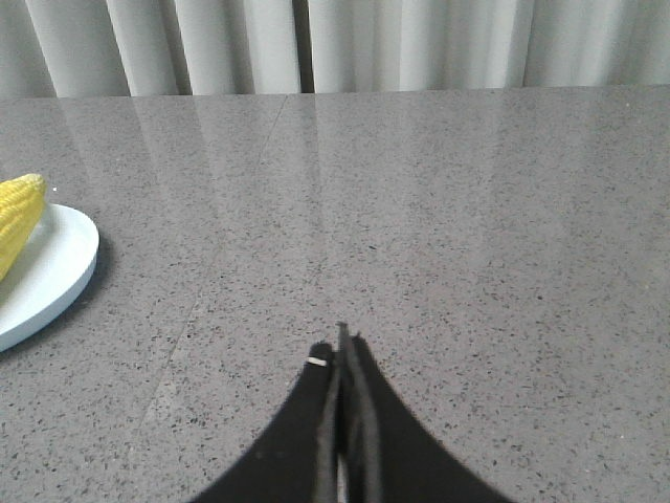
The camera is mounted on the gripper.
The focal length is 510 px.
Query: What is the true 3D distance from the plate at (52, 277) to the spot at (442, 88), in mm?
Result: 538
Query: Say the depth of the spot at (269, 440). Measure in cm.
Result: 7.6
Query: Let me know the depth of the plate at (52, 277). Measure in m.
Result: 0.387
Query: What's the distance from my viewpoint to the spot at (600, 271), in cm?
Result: 36.7
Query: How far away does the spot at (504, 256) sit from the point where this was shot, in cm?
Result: 38.6
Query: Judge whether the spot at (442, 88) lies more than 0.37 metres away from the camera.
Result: Yes.
